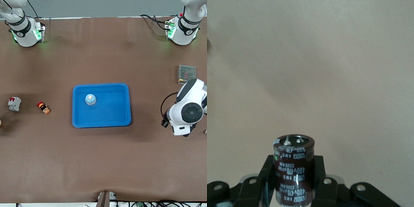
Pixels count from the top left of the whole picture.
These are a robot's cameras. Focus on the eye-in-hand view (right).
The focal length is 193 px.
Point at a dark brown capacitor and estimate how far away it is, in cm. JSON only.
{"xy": [294, 178], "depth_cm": 13.1}
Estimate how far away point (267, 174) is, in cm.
12.9
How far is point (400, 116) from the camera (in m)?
0.225
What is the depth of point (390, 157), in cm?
23.9
